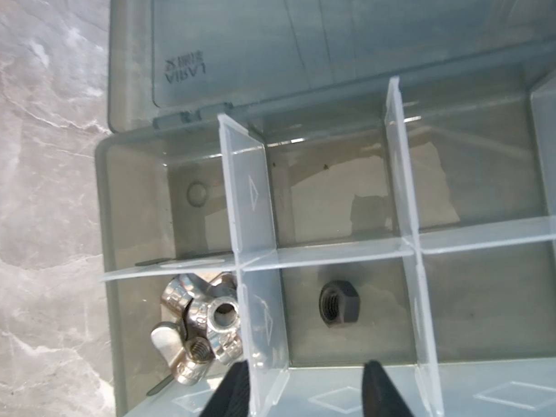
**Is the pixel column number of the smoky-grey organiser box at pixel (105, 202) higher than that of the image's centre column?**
no

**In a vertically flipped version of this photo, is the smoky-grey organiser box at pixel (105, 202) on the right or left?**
left

